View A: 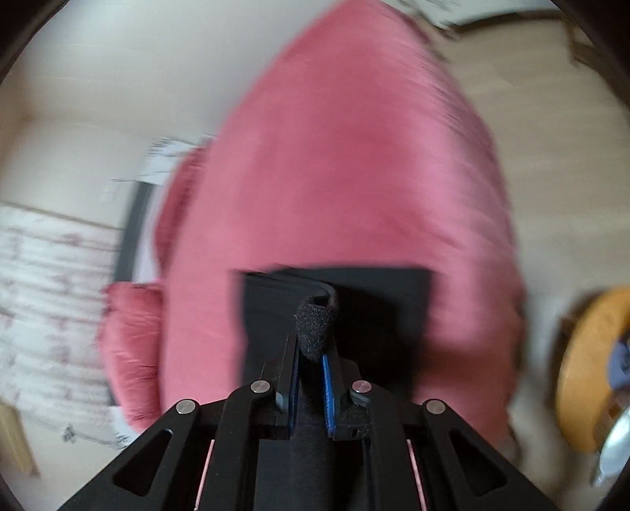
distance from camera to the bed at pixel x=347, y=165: 207 millimetres
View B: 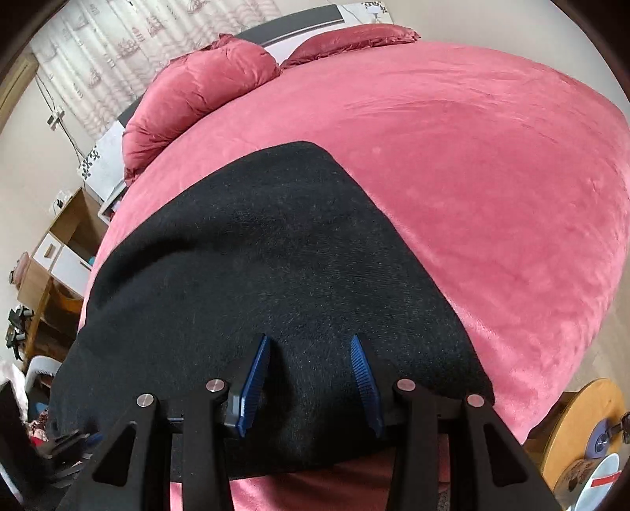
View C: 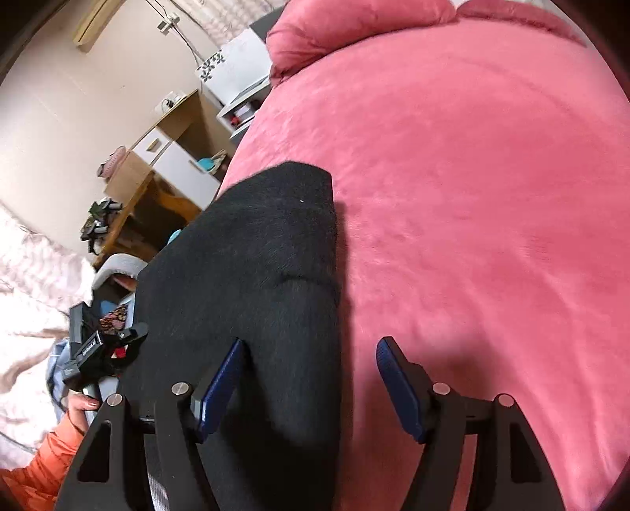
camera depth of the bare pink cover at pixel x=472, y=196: 142 millimetres
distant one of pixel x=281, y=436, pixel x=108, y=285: Pixel x=108, y=285
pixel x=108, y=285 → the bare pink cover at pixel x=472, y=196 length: 1438 millimetres
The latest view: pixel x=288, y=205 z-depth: 168 millimetres
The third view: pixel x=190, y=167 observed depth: 1291 millimetres
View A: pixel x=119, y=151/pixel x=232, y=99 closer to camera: Pixel x=232, y=99
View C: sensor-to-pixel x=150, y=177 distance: 1029 millimetres
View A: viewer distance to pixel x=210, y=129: 1592 millimetres
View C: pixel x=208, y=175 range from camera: 1432 millimetres
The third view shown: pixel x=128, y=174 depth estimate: 1028 millimetres
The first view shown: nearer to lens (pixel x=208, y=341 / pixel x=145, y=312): Pixel x=208, y=341
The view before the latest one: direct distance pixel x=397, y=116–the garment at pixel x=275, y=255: 255 millimetres
